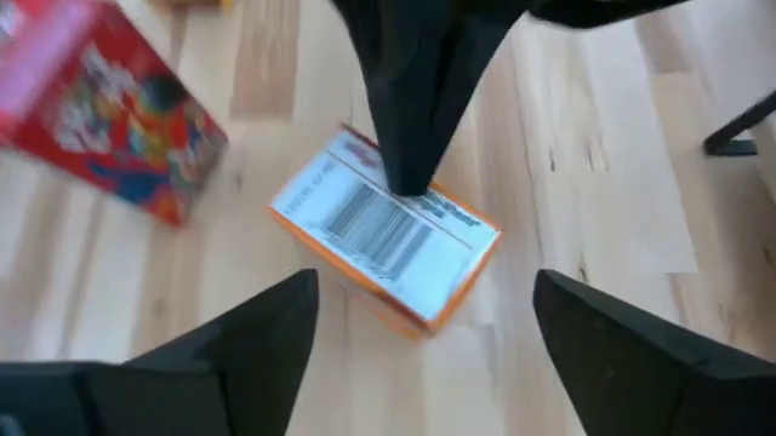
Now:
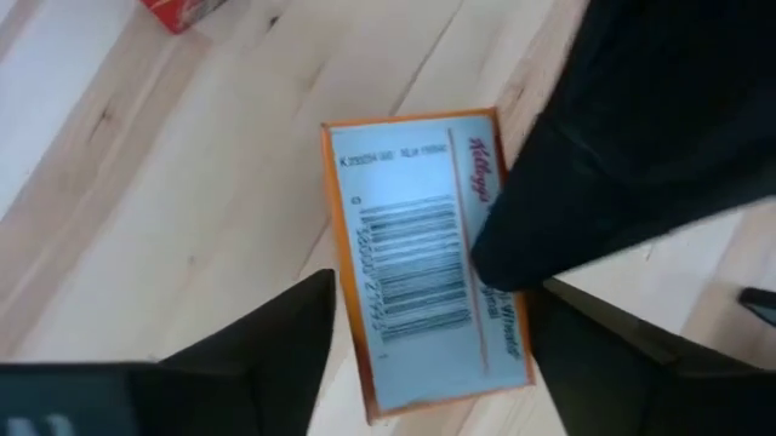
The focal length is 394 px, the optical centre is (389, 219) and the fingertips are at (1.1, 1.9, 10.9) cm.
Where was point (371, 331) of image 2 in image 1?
[381, 281]
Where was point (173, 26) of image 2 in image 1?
[178, 223]
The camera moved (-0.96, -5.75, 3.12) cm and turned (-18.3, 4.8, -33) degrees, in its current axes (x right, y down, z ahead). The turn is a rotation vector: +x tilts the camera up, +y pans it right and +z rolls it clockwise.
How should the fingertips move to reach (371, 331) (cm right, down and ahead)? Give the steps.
In image 1: (381, 281)
Lens distortion: small
Corrected for the turn = (381, 281) rotated by (18.3, -4.8, 33) degrees = (352, 137)
Shift in y = 137 - 331 = -194 px
Pixels from centre = 137 - 219 = -82 px
Depth = (focal length * move down - pixels from centre * move ahead) / shift = (394 * (-5.75) - (-82) * 3.12) / (-194) = (-2265.5 - (-255.84)) / (-194) = -2009.66 / (-194) = 10.4 cm
Right of the camera = (x - centre x) * depth / focal length = (371 - 389) * 10.4 / 394 = -0.5 cm
Down from the camera = (y - centre y) * depth / focal length = (331 - 219) * 10.4 / 394 = 3.0 cm
From the fingertips = (right, down, depth) - fingertips = (-0.5, 3.0, 10.4) - (1.1, 1.9, 10.9) = (-1.6, 1.1, -0.5) cm
Between the fingers? yes
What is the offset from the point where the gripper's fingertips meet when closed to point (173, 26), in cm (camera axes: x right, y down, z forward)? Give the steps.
In image 1: (178, 223)
Lens distortion: small
Corrected for the turn = (178, 223) rotated by (18.3, -4.8, 33) degrees = (186, -51)
Shift in y = -51 - 26 = -77 px
Pixels from centre = -51 - 219 = -270 px
Depth = (focal length * move down - pixels from centre * move ahead) / shift = (394 * (-5.75) - (-270) * 3.12) / (-77) = (-2265.5 - (-842.4)) / (-77) = -1423.1 / (-77) = 18.5 cm
Right of the camera ≈ -10.2 cm
Down from the camera ≈ -9.2 cm
From the fingertips = (right, down, depth) - fingertips = (-10.2, -9.2, 18.5) - (1.1, 1.9, 10.9) = (-11.3, -11.1, 7.6) cm
Between the fingers? no
